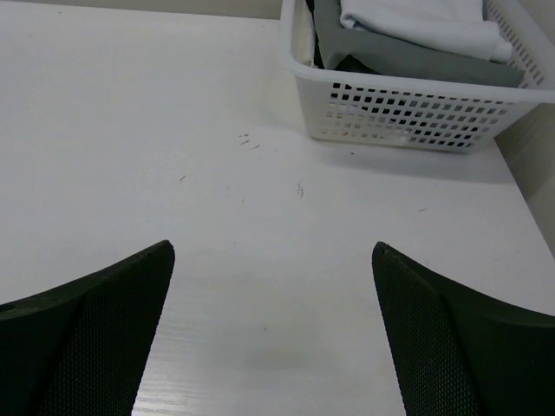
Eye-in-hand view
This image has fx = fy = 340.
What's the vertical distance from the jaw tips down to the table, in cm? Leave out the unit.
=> 12.7
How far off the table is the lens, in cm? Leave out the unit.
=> 25.8
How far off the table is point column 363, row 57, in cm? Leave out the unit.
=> 10.2
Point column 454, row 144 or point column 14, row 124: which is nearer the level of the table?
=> point column 14, row 124
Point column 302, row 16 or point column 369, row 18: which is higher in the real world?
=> point column 369, row 18
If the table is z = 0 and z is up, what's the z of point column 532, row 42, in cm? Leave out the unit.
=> 9.6
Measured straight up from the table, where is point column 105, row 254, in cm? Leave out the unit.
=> 0.0
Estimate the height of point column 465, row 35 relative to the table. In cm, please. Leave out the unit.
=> 11.4
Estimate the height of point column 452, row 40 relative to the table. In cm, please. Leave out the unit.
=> 11.1
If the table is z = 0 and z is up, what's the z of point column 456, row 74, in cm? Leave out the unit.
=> 9.2
